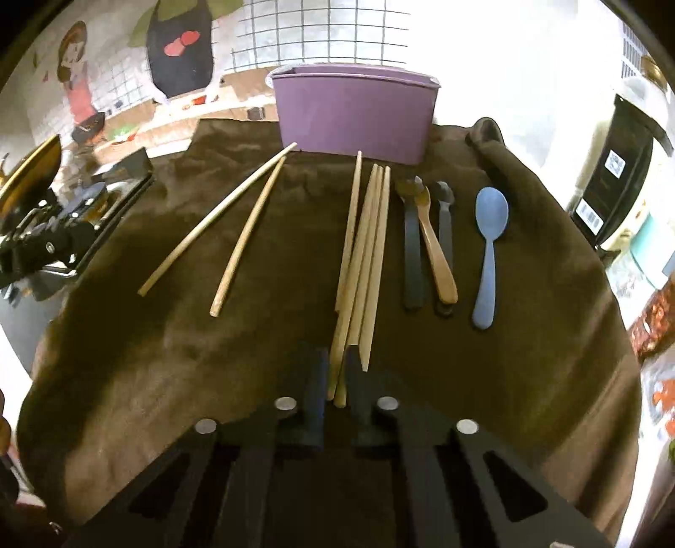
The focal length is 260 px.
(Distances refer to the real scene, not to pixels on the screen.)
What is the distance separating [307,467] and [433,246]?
0.163 meters

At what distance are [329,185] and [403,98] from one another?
0.409ft

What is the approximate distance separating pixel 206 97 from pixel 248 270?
0.415 meters

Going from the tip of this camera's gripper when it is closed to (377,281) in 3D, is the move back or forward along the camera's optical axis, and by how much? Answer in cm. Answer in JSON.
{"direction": "forward", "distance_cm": 3.5}

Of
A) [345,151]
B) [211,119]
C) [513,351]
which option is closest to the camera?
[513,351]

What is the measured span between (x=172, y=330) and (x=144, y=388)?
45 millimetres

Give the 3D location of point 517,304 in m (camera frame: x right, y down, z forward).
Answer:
(0.131, 0.013, 0.154)

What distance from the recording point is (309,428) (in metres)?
0.070

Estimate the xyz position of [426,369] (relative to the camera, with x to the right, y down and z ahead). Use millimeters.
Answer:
(50, 46, 132)

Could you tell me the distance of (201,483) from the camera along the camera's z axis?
4.2 centimetres

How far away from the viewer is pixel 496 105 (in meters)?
0.279

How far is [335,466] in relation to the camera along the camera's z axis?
101mm

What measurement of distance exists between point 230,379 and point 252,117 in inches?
16.70

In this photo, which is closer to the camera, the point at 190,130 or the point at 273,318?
the point at 273,318

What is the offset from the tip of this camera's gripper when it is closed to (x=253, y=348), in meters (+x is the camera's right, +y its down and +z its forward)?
(-0.048, -0.001, 0.010)

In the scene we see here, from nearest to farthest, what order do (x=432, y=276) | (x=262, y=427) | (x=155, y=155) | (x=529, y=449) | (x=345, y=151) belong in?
(x=262, y=427), (x=529, y=449), (x=432, y=276), (x=345, y=151), (x=155, y=155)

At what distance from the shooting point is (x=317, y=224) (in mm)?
203

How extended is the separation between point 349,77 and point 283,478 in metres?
0.321

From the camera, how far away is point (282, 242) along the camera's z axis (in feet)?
0.630

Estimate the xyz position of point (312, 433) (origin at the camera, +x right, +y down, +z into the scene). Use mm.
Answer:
(-7, 44, 69)

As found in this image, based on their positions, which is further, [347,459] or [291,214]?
[291,214]

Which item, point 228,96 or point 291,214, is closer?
point 291,214

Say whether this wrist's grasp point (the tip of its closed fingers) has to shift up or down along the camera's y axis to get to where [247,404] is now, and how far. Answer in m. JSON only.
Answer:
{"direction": "down", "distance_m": 0.025}

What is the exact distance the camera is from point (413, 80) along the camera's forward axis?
0.237 metres

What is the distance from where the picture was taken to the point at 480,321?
146 millimetres

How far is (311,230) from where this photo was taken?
200mm

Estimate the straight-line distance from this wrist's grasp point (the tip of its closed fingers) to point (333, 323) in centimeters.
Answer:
2.5
